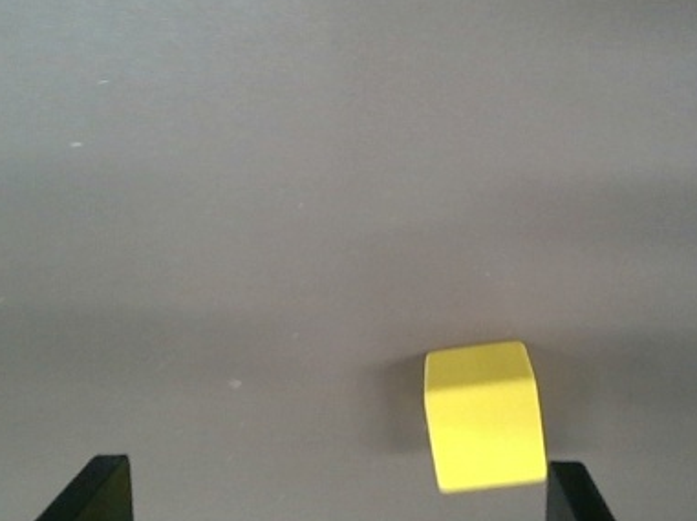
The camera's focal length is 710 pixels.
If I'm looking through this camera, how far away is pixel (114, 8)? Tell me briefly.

Around 33.1 centimetres.

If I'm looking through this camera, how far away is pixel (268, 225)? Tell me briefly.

Around 34.8 centimetres.

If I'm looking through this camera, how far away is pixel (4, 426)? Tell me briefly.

Around 39.6 centimetres.

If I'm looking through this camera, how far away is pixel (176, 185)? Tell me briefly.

Around 34.9 centimetres.

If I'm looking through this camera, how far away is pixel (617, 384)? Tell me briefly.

Around 34.7 centimetres.

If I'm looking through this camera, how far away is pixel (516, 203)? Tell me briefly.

Around 33.0 centimetres.

